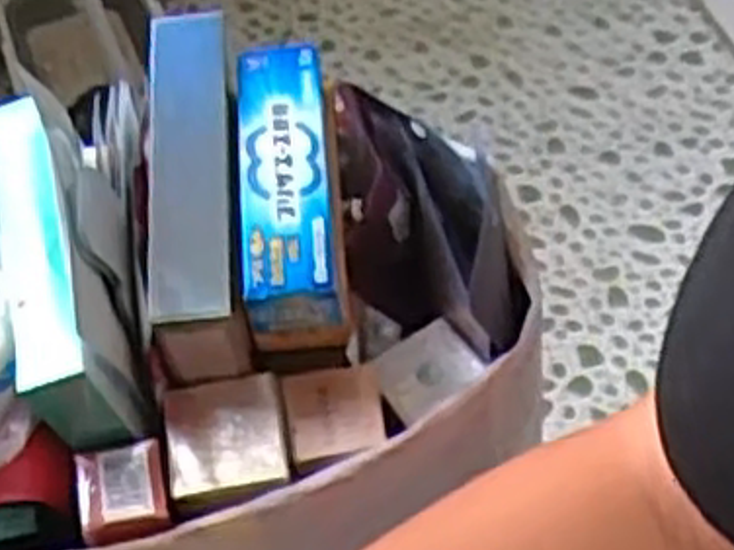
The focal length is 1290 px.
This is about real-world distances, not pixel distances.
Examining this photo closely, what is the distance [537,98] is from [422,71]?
197 mm

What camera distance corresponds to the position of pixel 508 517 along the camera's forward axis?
364 millimetres

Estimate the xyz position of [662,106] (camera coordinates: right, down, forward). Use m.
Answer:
(0.454, -0.264, 2.071)

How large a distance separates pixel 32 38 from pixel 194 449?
5.673ft

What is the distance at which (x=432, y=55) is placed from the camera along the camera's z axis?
216.7 centimetres

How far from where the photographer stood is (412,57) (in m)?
2.157

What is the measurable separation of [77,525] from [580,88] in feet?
5.689

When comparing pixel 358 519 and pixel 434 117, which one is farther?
pixel 434 117

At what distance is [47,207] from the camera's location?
1.435 feet

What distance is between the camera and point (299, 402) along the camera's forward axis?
1.499ft

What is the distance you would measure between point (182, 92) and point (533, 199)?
1.504 m

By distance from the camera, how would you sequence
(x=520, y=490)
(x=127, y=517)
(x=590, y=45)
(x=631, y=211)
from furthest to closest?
(x=590, y=45) > (x=631, y=211) > (x=127, y=517) > (x=520, y=490)

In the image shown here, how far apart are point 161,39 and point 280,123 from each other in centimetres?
6.1

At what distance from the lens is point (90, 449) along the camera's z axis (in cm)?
44.6

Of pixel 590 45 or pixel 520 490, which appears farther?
pixel 590 45

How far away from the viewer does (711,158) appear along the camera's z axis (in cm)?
199.6

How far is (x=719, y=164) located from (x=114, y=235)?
1686 millimetres

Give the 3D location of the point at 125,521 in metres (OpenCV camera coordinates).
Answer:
(-0.080, 0.082, 0.429)

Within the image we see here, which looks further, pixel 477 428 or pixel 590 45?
pixel 590 45

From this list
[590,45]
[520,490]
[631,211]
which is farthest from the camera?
[590,45]

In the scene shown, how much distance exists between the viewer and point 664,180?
197.7cm

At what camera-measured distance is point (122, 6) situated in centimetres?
203.0

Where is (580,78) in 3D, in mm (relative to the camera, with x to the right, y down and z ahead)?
(333, -311, 2085)
